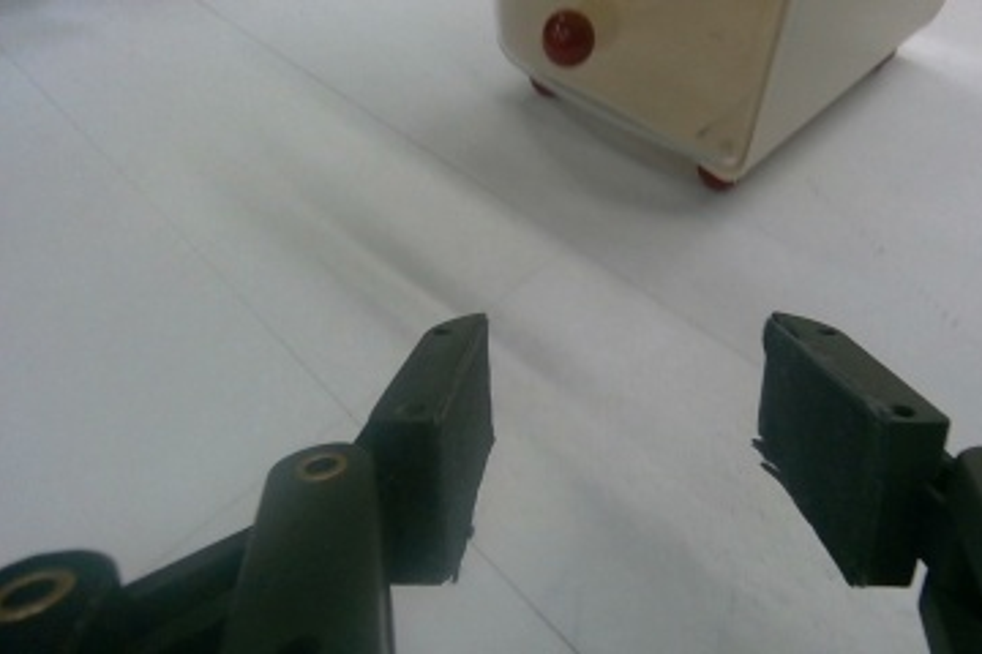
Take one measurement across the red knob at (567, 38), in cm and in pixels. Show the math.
Actual span: about 1.6 cm
Edge pixels: (544, 38), (593, 38)
Span in pixels = 593 - 544 = 49 px
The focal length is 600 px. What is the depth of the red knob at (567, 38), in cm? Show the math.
Distance = focal length * actual span / span in pixels = 600 * 1.6 / 49 = 19.6 cm
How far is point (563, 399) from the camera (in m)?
0.171
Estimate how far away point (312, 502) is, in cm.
6.3
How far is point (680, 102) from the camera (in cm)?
19.4
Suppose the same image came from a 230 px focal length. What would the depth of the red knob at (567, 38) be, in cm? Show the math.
Distance = focal length * actual span / span in pixels = 230 * 1.6 / 49 = 7.5 cm
